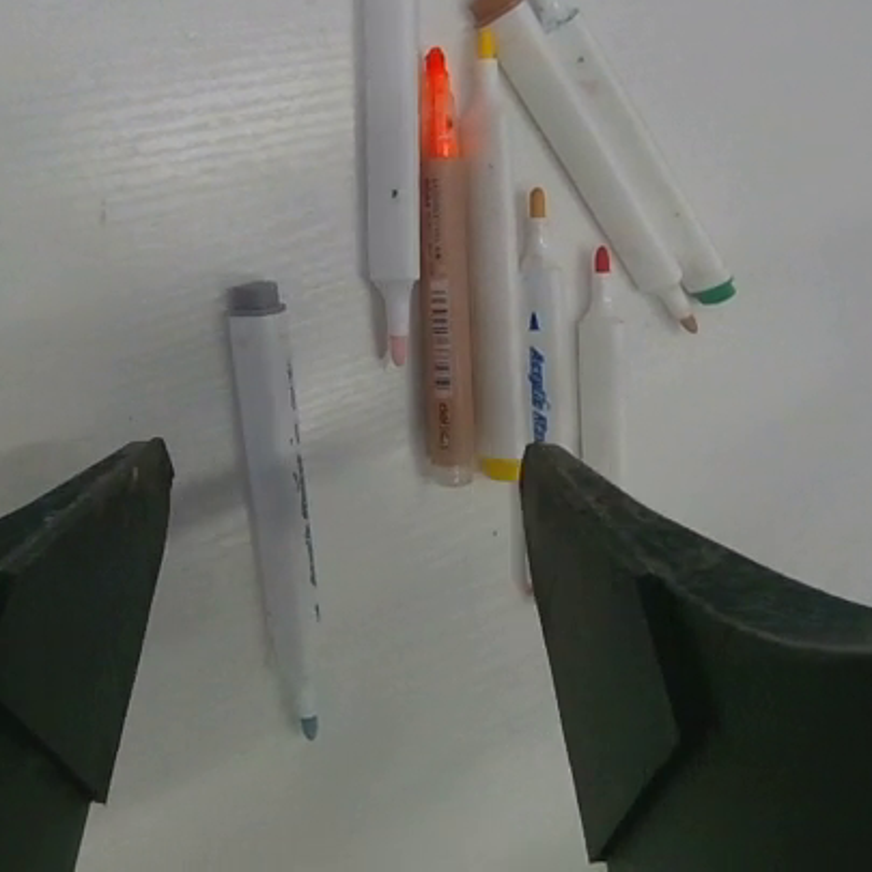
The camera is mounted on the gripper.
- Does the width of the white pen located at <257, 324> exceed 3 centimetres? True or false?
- False.
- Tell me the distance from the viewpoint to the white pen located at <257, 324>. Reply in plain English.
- It's about 18.7 centimetres away.
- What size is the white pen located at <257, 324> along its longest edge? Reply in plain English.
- I'd put the white pen located at <257, 324> at 11.3 centimetres.
